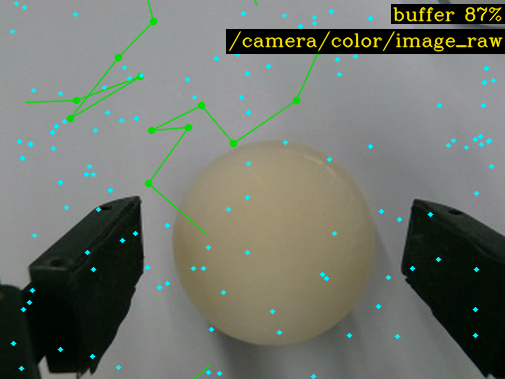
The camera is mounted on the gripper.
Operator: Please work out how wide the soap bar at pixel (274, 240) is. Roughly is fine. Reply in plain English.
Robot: The soap bar at pixel (274, 240) measures 6 centimetres across.
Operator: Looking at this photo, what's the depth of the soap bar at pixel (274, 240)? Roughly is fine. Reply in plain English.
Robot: In this image, the depth of the soap bar at pixel (274, 240) is roughly 10 centimetres.
